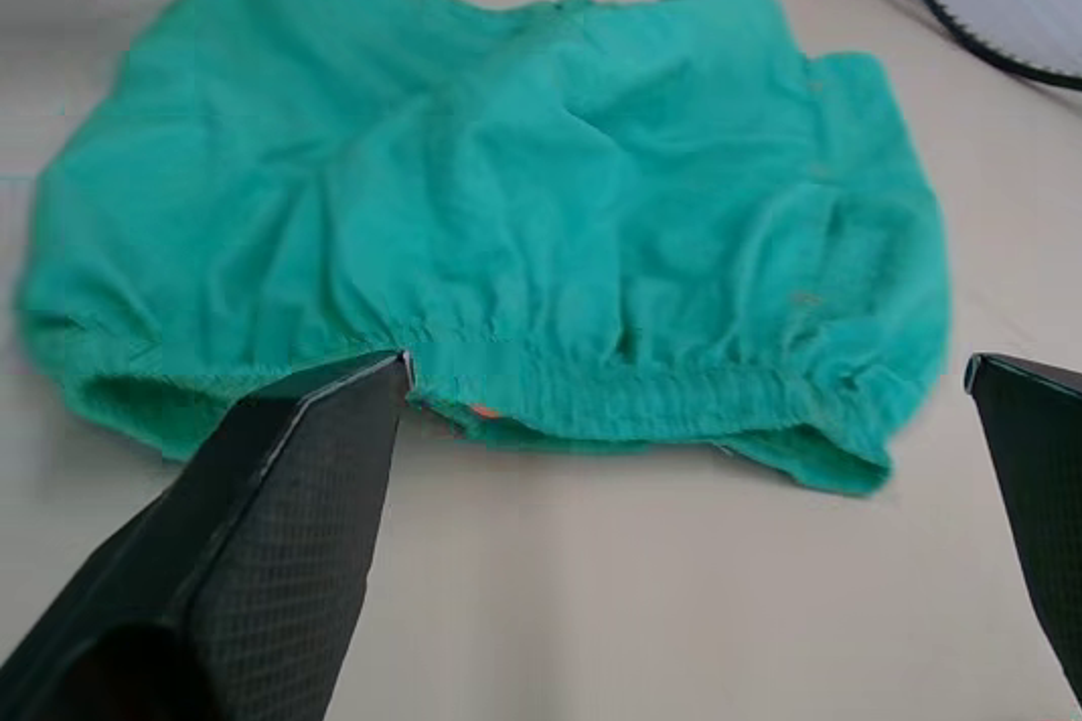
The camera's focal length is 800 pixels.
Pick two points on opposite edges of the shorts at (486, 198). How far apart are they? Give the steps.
Physical span: about 30.4 cm
Endpoints: (42, 175), (940, 223)
Apparent span = sqrt((940 - 42)^2 + (223 - 175)^2) = 899 px
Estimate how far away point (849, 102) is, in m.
0.418
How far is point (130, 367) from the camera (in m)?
0.176
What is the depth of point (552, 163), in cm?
24.8
